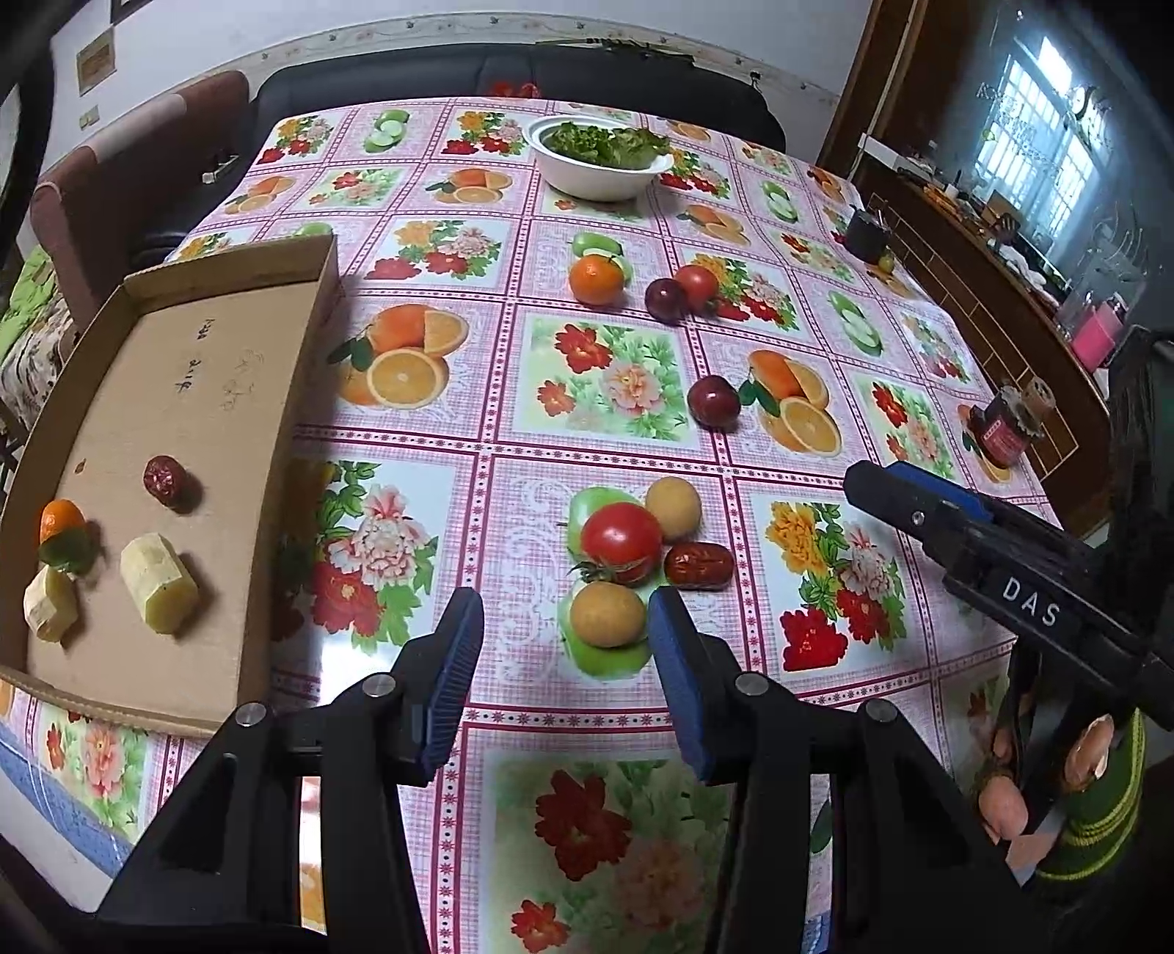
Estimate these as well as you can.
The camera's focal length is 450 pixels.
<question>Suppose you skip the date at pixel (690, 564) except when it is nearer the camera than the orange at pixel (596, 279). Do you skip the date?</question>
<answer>no</answer>
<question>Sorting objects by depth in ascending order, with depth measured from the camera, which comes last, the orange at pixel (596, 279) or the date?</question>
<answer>the orange</answer>
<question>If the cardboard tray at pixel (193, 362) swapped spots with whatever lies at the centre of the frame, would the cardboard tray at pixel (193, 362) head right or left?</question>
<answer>right</answer>
